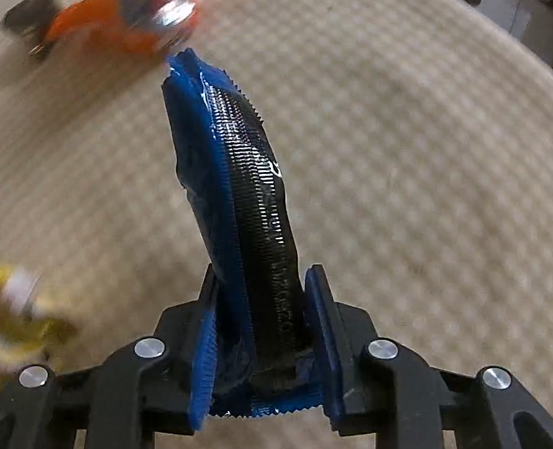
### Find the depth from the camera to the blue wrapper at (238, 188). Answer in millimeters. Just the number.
91

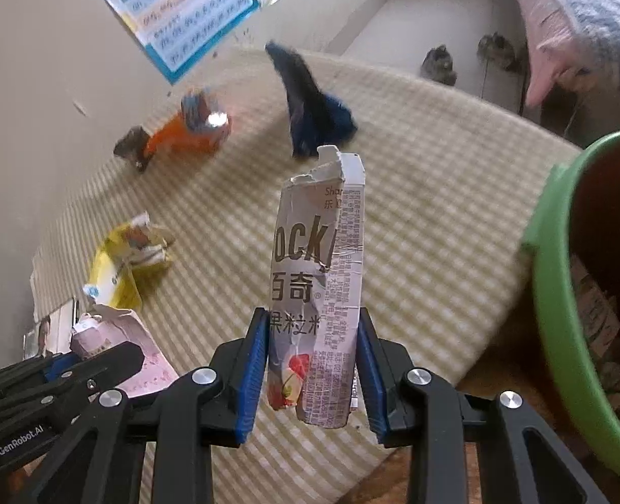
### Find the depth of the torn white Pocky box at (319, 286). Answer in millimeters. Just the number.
105

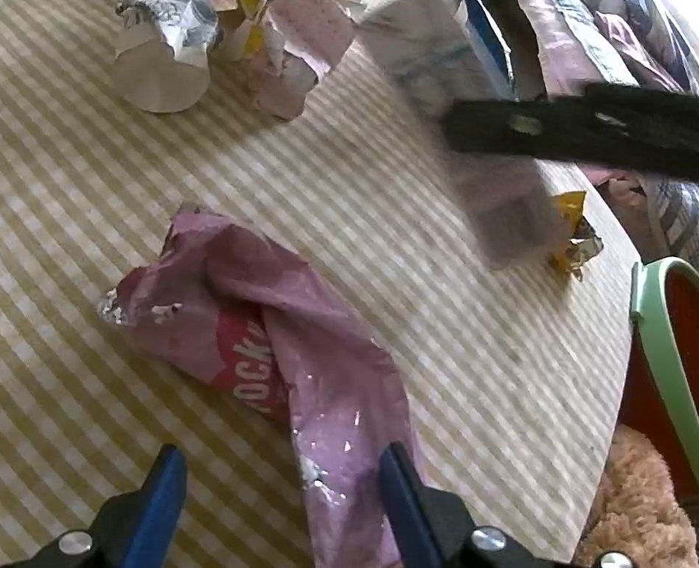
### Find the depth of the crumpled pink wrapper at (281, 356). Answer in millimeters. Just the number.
125

